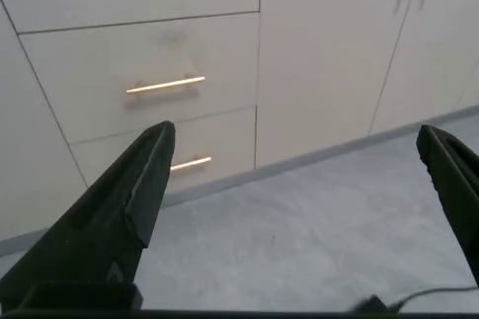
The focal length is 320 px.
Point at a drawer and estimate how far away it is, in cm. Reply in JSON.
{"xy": [93, 62], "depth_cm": 50.1}
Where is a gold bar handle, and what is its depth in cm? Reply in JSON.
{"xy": [200, 160], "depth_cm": 70.3}
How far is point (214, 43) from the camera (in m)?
0.570
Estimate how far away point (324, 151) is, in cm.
101.7
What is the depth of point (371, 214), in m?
0.889
